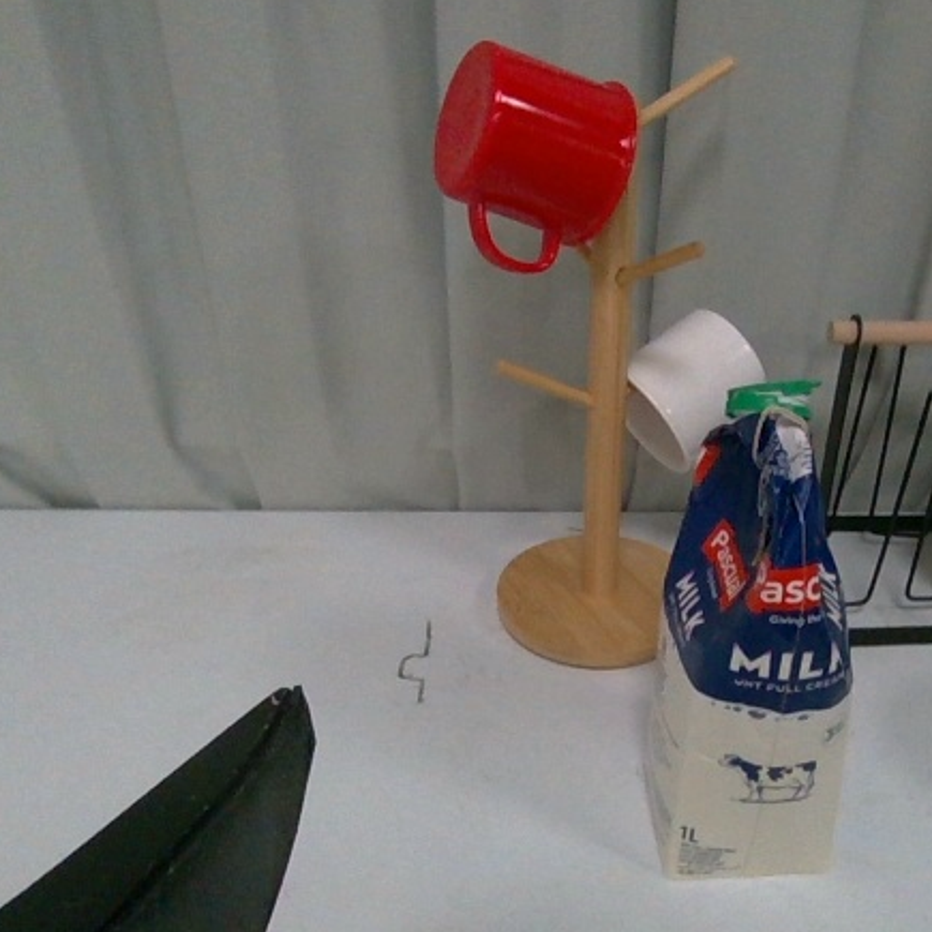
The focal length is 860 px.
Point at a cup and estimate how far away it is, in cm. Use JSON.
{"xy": [536, 140], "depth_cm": 35.9}
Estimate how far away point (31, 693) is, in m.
0.471
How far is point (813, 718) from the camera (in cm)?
31.2
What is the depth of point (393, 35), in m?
0.447
